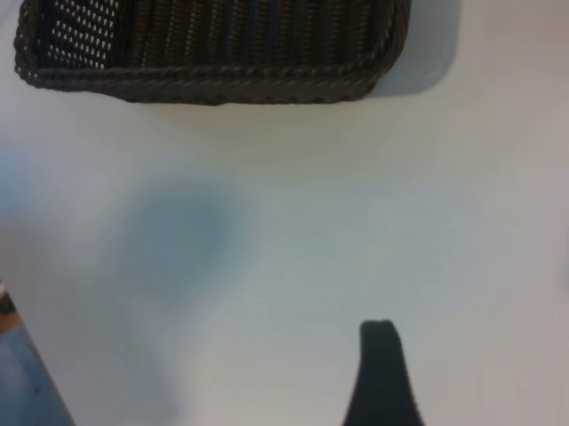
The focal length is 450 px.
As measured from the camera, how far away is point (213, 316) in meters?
0.350

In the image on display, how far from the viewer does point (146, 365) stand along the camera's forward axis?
0.351 m

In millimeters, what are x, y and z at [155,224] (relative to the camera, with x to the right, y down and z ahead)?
(-112, 19, 387)

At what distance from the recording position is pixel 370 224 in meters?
0.344

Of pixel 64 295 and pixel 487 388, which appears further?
pixel 64 295

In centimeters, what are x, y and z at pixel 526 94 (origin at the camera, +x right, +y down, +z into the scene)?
(18.0, -8.2, 34.7)

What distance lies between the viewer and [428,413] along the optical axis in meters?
0.297

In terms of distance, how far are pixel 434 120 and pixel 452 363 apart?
0.587 feet

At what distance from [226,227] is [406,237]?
14.2cm

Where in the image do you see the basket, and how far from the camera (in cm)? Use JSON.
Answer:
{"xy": [214, 53], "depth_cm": 41.0}

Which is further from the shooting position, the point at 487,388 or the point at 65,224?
the point at 65,224

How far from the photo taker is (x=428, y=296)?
319mm

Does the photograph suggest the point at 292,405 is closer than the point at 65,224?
Yes

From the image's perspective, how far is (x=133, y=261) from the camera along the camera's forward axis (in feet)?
1.248

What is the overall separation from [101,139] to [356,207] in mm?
246

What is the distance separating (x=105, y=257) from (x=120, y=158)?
9.1cm

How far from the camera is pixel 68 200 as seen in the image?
414 mm

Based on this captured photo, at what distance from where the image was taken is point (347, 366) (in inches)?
12.47
